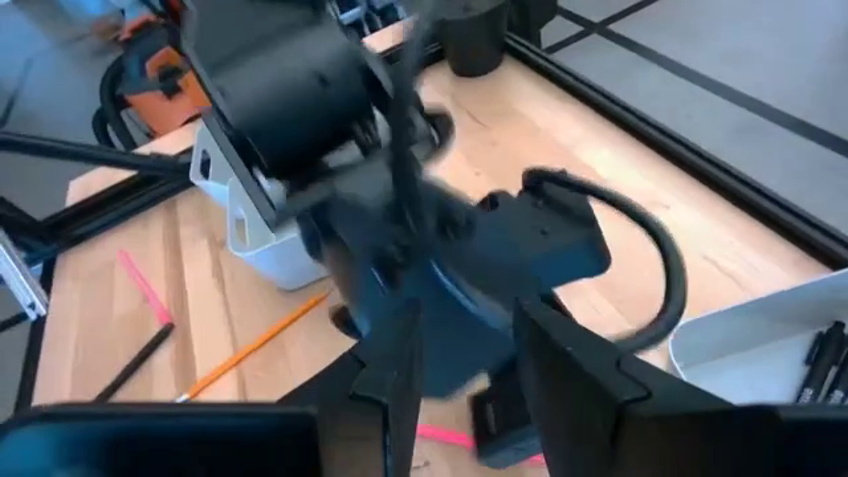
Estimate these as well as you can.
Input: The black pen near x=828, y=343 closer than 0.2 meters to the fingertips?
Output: nope
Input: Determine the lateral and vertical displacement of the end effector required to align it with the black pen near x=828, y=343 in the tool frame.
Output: 0.276 meters right, then 0.119 meters down
